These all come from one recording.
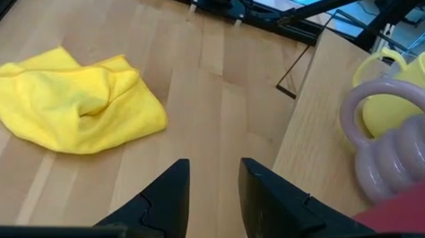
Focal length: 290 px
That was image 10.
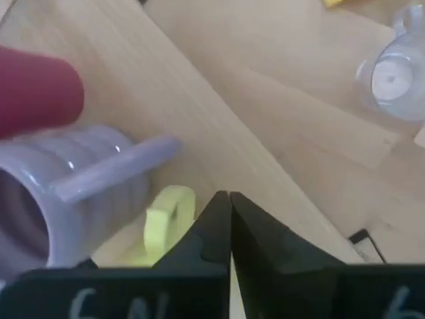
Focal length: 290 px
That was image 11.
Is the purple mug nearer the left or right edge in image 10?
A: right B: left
A
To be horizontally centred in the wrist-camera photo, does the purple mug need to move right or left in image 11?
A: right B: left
A
